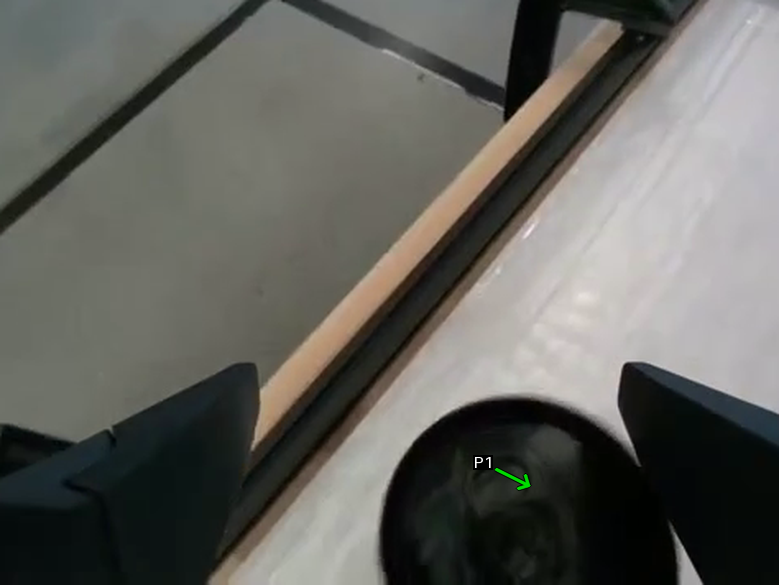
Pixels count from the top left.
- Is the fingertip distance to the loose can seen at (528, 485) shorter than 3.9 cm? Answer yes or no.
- yes
